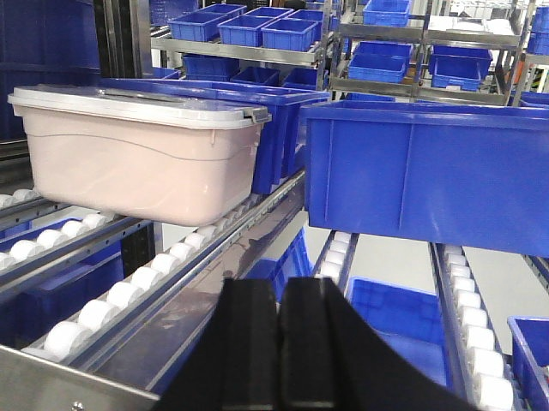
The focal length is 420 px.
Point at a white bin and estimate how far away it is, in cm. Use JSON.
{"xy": [138, 154], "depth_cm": 50.6}
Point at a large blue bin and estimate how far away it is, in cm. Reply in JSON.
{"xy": [425, 171], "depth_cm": 54.3}
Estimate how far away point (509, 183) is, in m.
0.516
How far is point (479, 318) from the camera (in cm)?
39.4
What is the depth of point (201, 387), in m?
0.073
